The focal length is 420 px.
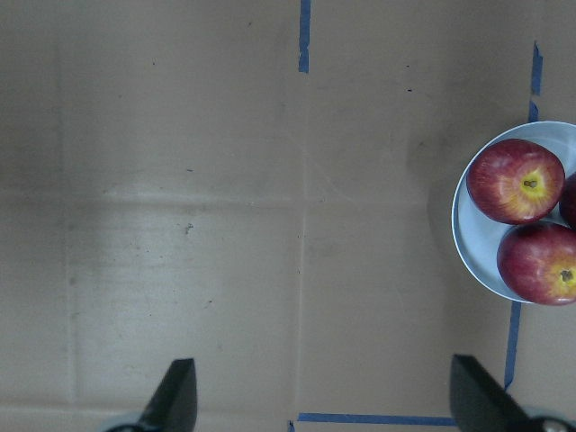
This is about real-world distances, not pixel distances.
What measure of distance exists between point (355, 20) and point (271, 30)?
8.4cm

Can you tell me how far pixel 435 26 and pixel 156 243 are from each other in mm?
360

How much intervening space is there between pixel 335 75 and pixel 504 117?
0.18m

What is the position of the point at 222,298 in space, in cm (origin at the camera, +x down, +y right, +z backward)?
(9.1, -7.6, -44.4)

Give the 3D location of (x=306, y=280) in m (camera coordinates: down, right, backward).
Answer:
(0.071, 0.014, -0.441)

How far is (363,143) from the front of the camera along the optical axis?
1.396ft

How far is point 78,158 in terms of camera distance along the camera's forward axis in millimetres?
429

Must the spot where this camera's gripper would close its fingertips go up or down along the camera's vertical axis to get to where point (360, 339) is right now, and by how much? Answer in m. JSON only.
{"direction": "down", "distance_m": 0.076}

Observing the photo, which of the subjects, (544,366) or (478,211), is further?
(544,366)

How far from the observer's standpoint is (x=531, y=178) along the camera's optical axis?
14.08 inches

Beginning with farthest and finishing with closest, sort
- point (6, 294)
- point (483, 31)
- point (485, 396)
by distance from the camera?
point (6, 294) → point (483, 31) → point (485, 396)

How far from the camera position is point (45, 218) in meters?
0.44

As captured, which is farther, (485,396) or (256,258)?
(256,258)

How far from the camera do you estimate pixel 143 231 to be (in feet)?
1.43

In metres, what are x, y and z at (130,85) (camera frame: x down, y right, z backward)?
(-0.130, -0.165, -0.421)

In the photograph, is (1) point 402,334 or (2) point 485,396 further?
(1) point 402,334

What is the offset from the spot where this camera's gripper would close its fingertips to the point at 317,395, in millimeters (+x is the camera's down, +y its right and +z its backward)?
(140, 15, -296)

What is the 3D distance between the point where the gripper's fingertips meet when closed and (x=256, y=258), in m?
0.28

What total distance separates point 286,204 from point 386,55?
180mm

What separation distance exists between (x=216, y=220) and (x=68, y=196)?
15.6cm

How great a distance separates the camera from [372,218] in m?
0.43

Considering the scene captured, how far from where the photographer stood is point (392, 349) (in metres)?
0.45

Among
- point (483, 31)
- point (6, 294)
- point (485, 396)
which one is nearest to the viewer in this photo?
point (485, 396)

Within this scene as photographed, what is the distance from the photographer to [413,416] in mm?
458

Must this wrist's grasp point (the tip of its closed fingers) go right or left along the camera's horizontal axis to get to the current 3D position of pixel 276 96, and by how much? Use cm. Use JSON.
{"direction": "left", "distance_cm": 2.8}

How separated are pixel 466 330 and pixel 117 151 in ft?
1.36

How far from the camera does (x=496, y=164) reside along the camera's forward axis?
14.37 inches
